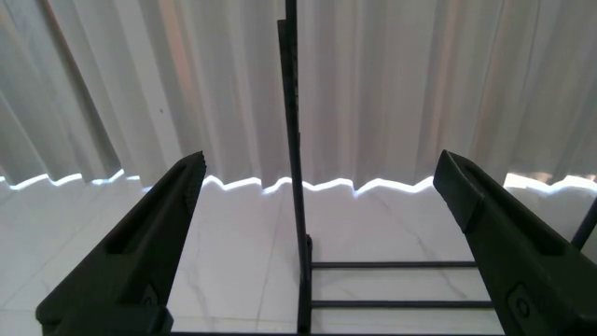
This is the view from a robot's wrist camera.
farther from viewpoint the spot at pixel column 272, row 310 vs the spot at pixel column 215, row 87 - The spot at pixel column 215, row 87.
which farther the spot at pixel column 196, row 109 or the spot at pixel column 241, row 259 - The spot at pixel column 196, row 109.
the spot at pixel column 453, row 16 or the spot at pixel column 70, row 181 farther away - The spot at pixel column 70, row 181.
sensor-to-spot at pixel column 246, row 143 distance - 4.4ft.
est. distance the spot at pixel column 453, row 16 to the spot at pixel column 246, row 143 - 3.0ft.
